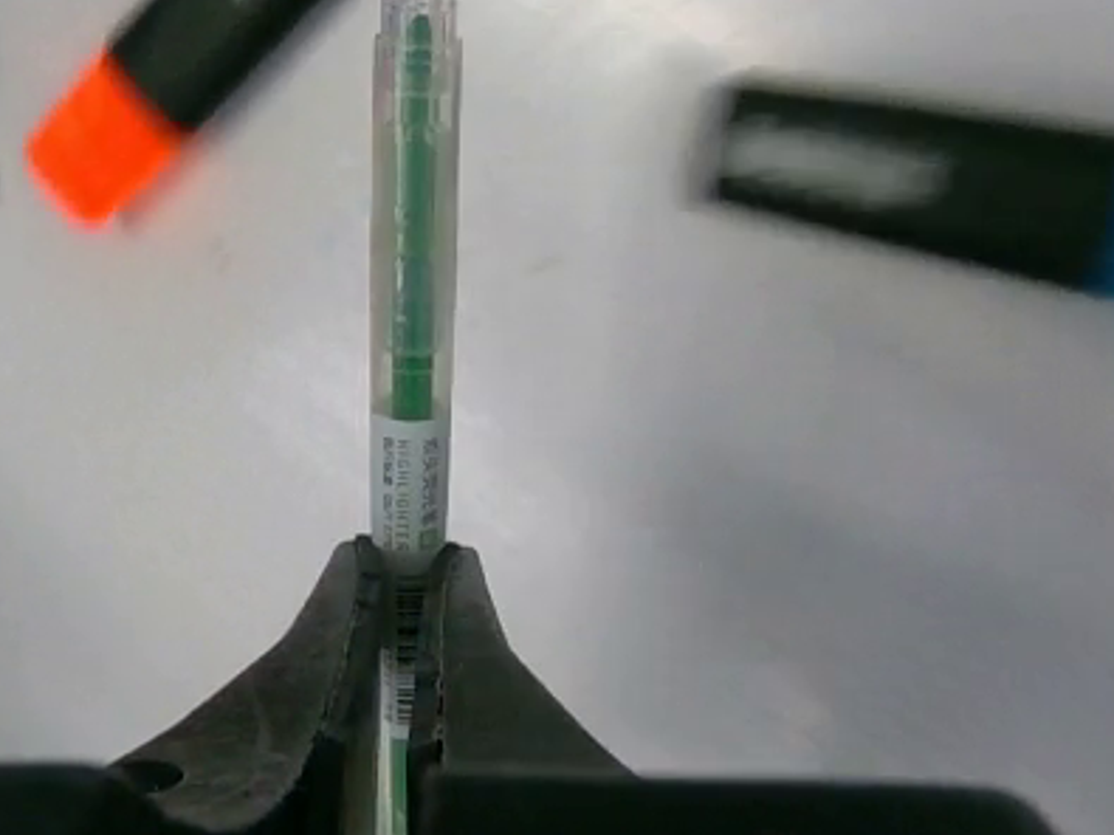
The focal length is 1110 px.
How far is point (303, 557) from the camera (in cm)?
25.3
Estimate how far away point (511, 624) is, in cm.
24.1
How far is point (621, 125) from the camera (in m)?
0.203
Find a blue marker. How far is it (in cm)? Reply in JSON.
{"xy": [1078, 210], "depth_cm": 17.1}
